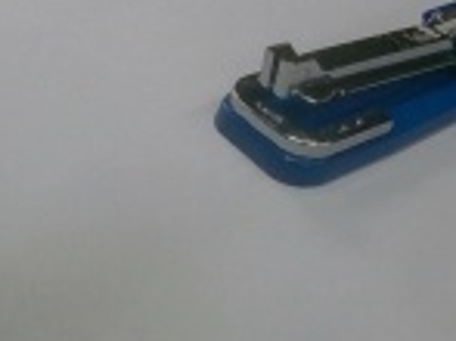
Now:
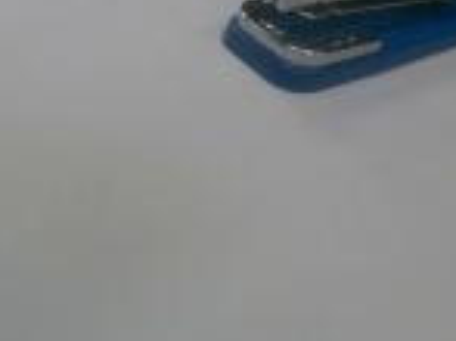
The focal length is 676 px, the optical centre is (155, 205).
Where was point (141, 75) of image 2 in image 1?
[126, 176]
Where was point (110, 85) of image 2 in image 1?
[91, 191]
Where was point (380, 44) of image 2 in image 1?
[390, 125]
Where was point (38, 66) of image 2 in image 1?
[11, 171]
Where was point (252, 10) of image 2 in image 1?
[247, 91]
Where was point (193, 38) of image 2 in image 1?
[184, 122]
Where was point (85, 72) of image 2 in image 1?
[63, 175]
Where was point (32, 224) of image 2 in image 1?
out of view
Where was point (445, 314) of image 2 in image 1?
out of view
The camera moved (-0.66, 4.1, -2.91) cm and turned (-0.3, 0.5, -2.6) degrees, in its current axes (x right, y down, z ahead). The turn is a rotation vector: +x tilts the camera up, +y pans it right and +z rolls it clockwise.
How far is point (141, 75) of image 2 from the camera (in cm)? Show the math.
Match in image 1: (126, 176)
Lens distortion: small
Corrected for the turn = (126, 176) rotated by (0.3, -0.5, 2.6) degrees = (122, 171)
Parallax in y = 171 − 75 = 96 px
Pixels from centre = 171 − 205 = -34 px
Depth = (focal length × move down − pixels from centre × move ahead) ÷ parallax = (676 × 4.1 − (-34) × (-2.91)) ÷ 96 = (2771.6 − 98.94) ÷ 96 = 2672.66 ÷ 96 = 27.8 cm
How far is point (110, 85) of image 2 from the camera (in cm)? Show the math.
Match in image 1: (91, 191)
Lens distortion: small
Corrected for the turn = (91, 191) rotated by (0.3, -0.5, 2.6) degrees = (86, 184)
Parallax in y = 184 − 85 = 99 px
Pixels from centre = 184 − 205 = -21 px
Depth = (focal length × move down − pixels from centre × move ahead) ÷ parallax = (676 × 4.1 − (-21) × (-2.91)) ÷ 99 = (2771.6 − 61.11) ÷ 99 = 2710.49 ÷ 99 = 27.4 cm
